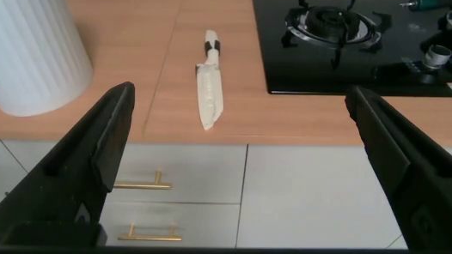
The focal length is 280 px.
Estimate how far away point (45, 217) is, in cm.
6.7
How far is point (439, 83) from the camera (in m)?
0.510
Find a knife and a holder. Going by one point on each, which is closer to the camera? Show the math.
Knife: at (210, 81), depth ~ 48.8 cm
Holder: at (22, 31), depth ~ 37.9 cm
Comparison: 37.9 < 48.8
Answer: holder
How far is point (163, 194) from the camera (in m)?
0.557
